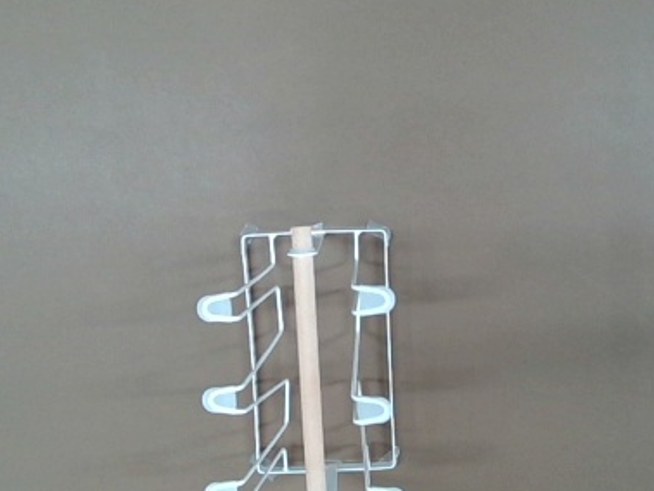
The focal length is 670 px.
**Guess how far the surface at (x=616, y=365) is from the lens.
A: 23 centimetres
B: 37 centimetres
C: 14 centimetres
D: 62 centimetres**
D

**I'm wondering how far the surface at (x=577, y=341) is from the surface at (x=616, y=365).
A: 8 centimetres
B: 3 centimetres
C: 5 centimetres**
C

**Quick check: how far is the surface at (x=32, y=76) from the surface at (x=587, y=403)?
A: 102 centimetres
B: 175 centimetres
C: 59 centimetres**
C

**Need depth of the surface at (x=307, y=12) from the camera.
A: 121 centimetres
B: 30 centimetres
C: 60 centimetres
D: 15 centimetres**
C

